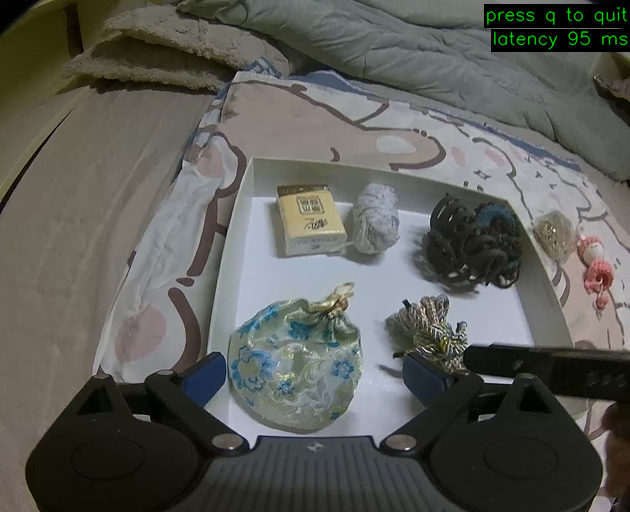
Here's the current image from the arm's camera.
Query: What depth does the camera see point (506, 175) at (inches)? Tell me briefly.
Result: Looks like 16.3 inches.
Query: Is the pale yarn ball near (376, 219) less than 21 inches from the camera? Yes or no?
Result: Yes.
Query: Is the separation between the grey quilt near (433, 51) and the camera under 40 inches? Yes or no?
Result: Yes.
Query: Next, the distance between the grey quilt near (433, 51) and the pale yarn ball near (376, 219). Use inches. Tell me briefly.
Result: Estimated: 26.5 inches.
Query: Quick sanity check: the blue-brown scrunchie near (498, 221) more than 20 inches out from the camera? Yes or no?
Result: No.
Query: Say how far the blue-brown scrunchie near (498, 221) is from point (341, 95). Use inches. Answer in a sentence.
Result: It comes to 13.0 inches.
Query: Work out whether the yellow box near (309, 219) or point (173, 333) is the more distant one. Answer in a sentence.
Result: The farther one is the yellow box near (309, 219).
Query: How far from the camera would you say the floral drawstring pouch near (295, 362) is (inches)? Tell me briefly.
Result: Roughly 7.2 inches.
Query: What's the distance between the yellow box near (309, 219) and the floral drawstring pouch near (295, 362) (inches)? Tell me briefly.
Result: Somewhere around 5.2 inches.
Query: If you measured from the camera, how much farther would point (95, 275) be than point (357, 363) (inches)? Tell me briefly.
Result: Just about 1.6 inches.
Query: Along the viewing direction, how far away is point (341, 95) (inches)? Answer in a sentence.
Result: Its depth is about 16.5 inches.
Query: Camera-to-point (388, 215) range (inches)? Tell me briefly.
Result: 10.0 inches.
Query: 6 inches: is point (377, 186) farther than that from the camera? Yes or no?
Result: Yes.
